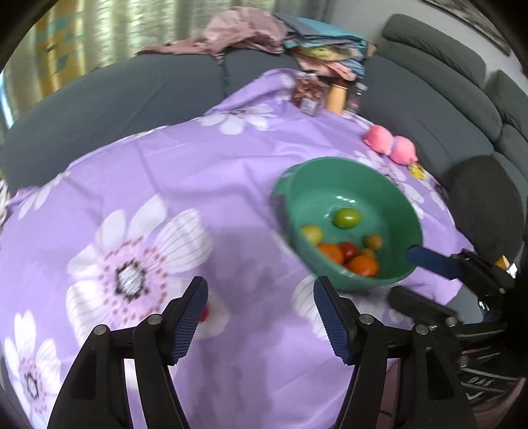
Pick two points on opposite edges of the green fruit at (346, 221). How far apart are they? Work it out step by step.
Real size ~ 3.3 cm
Opposite edges: (346, 229), (348, 207)
Size in pixels = sqrt((348 - 346)**2 + (229 - 207)**2) = 22 px
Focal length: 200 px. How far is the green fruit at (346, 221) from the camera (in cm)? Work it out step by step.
Distance = focal length * real size / size in pixels = 200 * 3.3 / 22 = 30.0 cm
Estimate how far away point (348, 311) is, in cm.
7.9
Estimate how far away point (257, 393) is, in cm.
15.9
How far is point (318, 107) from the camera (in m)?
0.543
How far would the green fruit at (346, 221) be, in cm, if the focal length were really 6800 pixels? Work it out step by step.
Distance = focal length * real size / size in pixels = 6800 * 3.3 / 22 = 1020.0 cm
